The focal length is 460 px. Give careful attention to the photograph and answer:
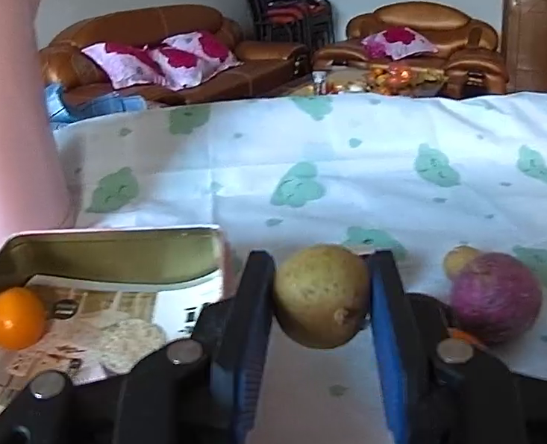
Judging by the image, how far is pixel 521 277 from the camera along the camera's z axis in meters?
0.212

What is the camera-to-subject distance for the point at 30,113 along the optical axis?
0.307 metres

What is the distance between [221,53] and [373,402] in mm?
3161

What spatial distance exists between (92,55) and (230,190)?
7.650 feet

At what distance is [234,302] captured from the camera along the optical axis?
0.324 feet

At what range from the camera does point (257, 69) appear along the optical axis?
10.040 feet

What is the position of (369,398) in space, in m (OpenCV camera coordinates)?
(0.045, 0.088, 0.210)

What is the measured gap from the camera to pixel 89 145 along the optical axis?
0.436 meters

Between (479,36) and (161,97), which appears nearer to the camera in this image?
(161,97)

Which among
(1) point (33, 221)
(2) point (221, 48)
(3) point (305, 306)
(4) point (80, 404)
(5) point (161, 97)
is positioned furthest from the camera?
(2) point (221, 48)

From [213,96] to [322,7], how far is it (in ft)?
6.775

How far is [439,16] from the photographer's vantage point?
343.6 centimetres

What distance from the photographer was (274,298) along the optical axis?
0.108 metres

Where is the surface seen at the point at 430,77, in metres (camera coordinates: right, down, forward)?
(0.882, -0.805, 2.371)

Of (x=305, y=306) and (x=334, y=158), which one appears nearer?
(x=305, y=306)

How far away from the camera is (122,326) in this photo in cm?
21.0

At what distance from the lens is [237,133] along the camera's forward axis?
450 millimetres

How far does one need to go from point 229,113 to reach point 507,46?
13.617 feet

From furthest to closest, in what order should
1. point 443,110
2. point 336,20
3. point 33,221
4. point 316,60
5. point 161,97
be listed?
point 336,20
point 316,60
point 161,97
point 443,110
point 33,221

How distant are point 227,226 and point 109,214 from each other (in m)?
0.111

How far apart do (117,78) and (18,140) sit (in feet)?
7.184

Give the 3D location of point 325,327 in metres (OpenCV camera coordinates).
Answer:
(0.012, 0.025, 0.103)

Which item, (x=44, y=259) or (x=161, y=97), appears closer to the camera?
(x=44, y=259)
